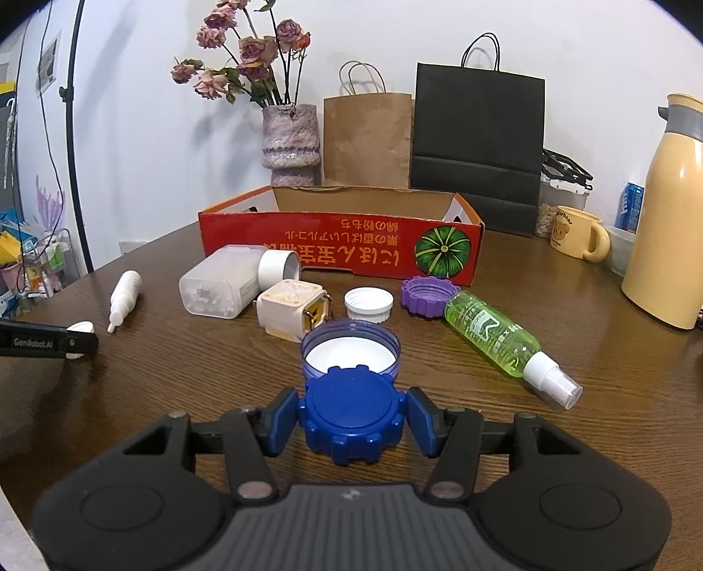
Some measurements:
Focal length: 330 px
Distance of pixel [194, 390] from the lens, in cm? Pixel [194, 390] sits about 20.0 cm away.
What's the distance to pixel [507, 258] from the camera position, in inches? It's 17.5 in away.
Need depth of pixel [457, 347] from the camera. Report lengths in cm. Roughly 24.8 cm from the viewpoint.
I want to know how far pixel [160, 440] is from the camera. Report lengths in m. The camera is 0.075 m from pixel [160, 440].
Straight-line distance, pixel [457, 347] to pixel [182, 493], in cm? 22.9 cm or so.
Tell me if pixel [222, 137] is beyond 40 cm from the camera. Yes.
